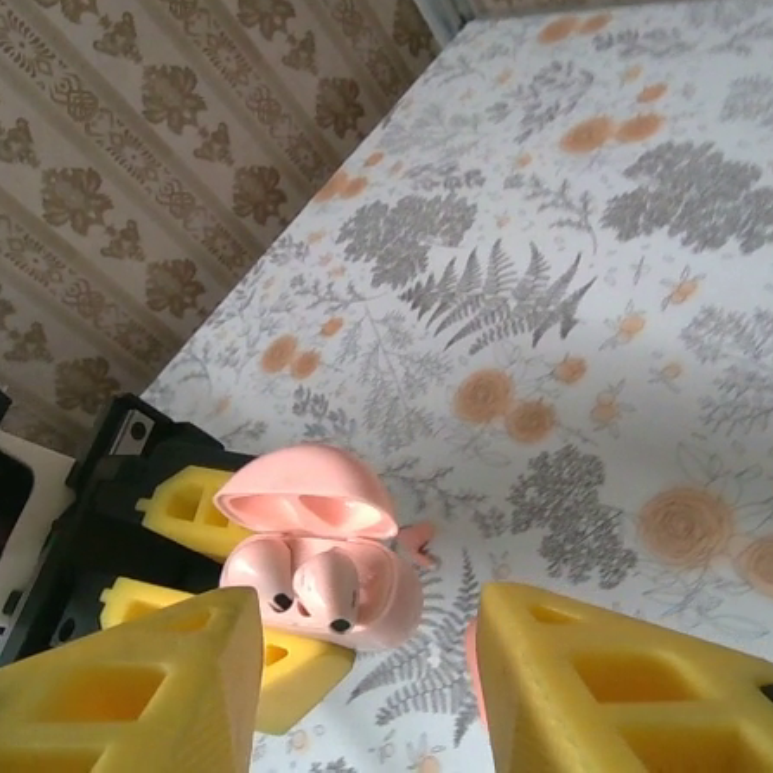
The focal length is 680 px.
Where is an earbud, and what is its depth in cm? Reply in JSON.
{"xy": [327, 581], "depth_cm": 14.1}
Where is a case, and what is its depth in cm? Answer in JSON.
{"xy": [308, 497], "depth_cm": 15.5}
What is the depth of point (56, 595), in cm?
18.6
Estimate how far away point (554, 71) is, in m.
0.603
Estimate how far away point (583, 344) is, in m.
0.410
